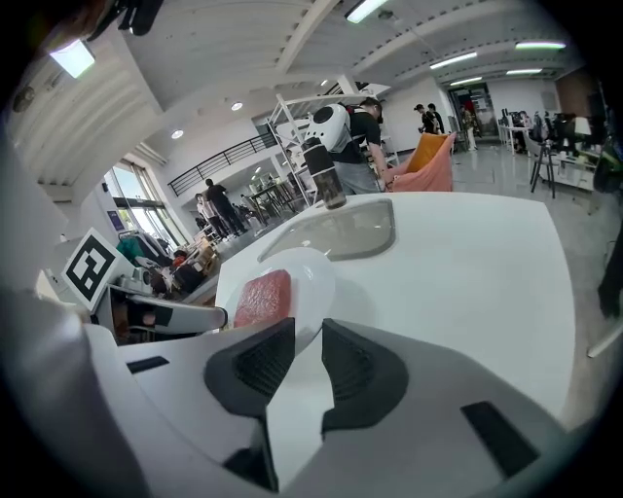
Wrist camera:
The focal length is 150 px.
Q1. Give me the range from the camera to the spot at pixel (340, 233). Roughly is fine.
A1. 14 inches or so.

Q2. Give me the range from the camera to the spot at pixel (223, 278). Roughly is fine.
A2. 17 inches or so.

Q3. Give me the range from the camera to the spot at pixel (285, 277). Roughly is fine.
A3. 6 inches or so.

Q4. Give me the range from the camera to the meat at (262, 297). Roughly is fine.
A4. 5 inches or so.

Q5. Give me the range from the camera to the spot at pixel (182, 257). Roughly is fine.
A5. 87 inches or so.

